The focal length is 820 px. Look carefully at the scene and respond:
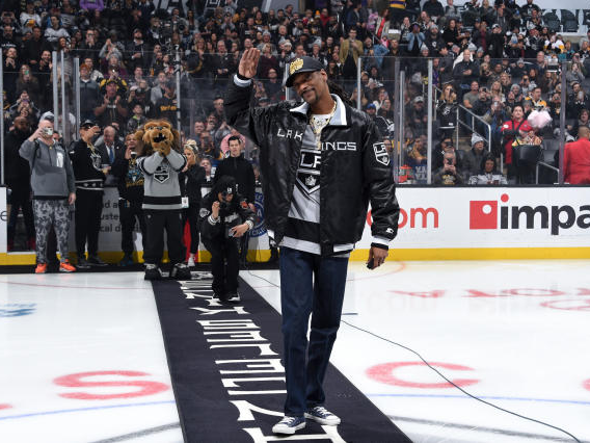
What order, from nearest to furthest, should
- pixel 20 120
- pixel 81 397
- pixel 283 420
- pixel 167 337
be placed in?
pixel 283 420 < pixel 81 397 < pixel 167 337 < pixel 20 120

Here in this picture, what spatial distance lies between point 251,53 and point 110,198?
25.1 feet

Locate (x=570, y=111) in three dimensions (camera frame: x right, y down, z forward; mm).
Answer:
(3975, -1580, 11758)

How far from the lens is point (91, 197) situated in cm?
1031

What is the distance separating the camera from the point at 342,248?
372 cm

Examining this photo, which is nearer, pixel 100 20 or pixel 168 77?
pixel 168 77

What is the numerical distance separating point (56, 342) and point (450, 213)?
6.89 meters

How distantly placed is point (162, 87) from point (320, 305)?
7.71m

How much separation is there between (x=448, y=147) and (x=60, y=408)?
26.6 feet

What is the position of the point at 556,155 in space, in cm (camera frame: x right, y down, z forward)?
(375, -95, 1172)

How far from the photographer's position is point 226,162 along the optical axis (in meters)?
8.22

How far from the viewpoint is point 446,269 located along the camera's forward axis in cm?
1047

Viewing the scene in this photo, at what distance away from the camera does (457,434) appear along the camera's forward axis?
3.79 m

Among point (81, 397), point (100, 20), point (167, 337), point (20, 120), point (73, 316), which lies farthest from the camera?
point (100, 20)

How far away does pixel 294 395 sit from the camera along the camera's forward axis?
3707 mm

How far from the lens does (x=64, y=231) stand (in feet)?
32.5

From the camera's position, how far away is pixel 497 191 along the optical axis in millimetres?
11570

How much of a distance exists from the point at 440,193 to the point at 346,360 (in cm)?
651

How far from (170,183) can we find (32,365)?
150 inches

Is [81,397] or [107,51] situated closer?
[81,397]

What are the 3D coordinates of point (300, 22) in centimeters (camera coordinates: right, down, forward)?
(12, -435, 1783)

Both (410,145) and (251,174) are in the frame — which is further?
(410,145)

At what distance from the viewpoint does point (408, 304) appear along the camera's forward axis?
307 inches
